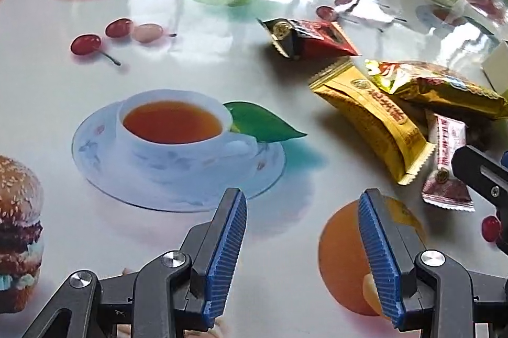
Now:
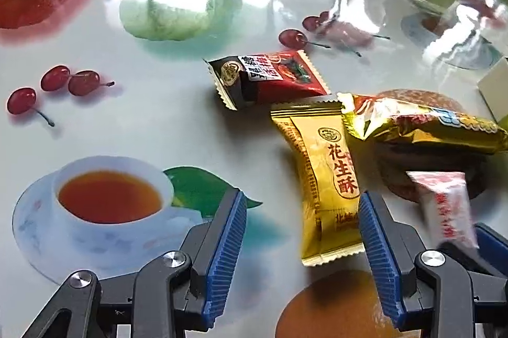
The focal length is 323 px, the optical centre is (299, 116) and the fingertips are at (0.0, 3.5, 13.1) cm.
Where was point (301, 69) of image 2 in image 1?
[336, 36]
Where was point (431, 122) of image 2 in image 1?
[443, 84]
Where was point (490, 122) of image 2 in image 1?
[492, 91]
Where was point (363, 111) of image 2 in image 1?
[388, 73]
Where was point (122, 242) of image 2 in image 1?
[183, 160]
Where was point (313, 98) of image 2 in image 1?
[347, 58]
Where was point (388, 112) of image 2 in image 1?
[409, 74]
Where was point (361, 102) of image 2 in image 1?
[385, 67]
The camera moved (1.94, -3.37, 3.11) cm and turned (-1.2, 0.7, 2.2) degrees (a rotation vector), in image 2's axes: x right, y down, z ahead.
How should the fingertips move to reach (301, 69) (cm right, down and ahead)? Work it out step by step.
Same point in image 1: (336, 36)
Lens distortion: too large to triangulate
Depth by eye ≈ 18.3 cm
Right of the camera = (x − centre x) × depth / focal length = (301 − 299) × 18.3 / 323 = 0.1 cm
Down from the camera = (y − centre y) × depth / focal length = (69 − 116) × 18.3 / 323 = -2.7 cm
From the fingertips = (right, down, depth) − fingertips = (0.1, -2.7, 18.3) − (0.0, 3.5, 13.1) = (0.1, -6.2, 5.2) cm
Between the fingers? no
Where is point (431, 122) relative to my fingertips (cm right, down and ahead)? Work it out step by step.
Same point in image 1: (443, 84)
Lens distortion: too large to triangulate
Depth by eye ≈ 16.8 cm
Right of the camera ≈ 7.3 cm
Down from the camera ≈ 0.3 cm
From the fingertips = (right, down, depth) − fingertips = (7.3, 0.3, 16.8) − (0.0, 3.5, 13.1) = (7.3, -3.2, 3.7) cm
Between the fingers? no
